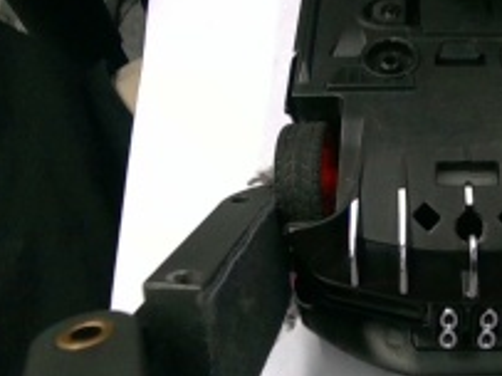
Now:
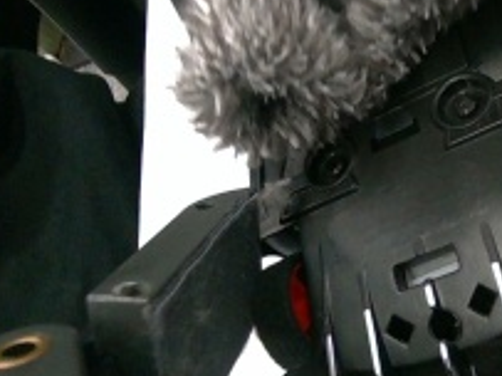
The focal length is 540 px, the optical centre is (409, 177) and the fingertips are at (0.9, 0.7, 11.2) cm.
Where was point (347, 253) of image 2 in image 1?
[391, 137]
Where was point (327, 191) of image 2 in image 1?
[381, 79]
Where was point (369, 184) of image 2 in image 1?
[427, 88]
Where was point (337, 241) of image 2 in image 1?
[383, 124]
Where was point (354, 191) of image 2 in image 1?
[410, 89]
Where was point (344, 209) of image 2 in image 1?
[396, 100]
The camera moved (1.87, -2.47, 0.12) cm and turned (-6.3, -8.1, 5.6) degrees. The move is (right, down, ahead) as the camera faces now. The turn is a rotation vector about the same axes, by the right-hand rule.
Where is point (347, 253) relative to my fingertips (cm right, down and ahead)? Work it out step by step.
Same point in image 1: (391, 137)
Lens distortion: small
Without the rotation = (391, 137) rotated by (6.3, 8.1, -5.6) degrees = (461, 74)
Disparity in y = 74 - 253 = -179 px
Pixels from centre = 74 - 177 = -103 px
Depth = (focal length × move down - pixels from centre × move ahead) / disparity = (540 × (-2.47) - (-103) × 0.12) / (-179) = (-1333.8 - (-12.36)) / (-179) = -1321.44 / (-179) = 7.4 cm
Right of the camera = (x - centre x) × depth / focal length = (347 - 409) × 7.4 / 540 = -0.8 cm
Down from the camera = (y - centre y) × depth / focal length = (253 - 177) × 7.4 / 540 = 1.0 cm
From the fingertips = (right, down, depth) - fingertips = (-0.8, 1.0, 7.4) - (0.9, 0.7, 11.2) = (-1.7, 0.3, -3.8) cm
If I closed now, would that point be between the fingertips? maybe
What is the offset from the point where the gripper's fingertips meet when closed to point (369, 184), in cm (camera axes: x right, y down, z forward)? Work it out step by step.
Same point in image 1: (427, 88)
Lens distortion: small
Without the rotation = (427, 88) rotated by (6.3, 8.1, -5.6) degrees = (494, 19)
Disparity in y = 19 - 184 = -165 px
Pixels from centre = 19 - 177 = -158 px
Depth = (focal length × move down - pixels from centre × move ahead) / disparity = (540 × (-2.47) - (-158) × 0.12) / (-165) = (-1333.8 - (-18.96)) / (-165) = -1314.84 / (-165) = 8.0 cm
Right of the camera = (x - centre x) × depth / focal length = (369 - 409) × 8.0 / 540 = -0.6 cm
Down from the camera = (y - centre y) × depth / focal length = (184 - 177) × 8.0 / 540 = 0.1 cm
From the fingertips = (right, down, depth) - fingertips = (-0.6, 0.1, 8.0) - (0.9, 0.7, 11.2) = (-1.5, -0.6, -3.2) cm
If I closed now, would that point be between the fingertips? maybe
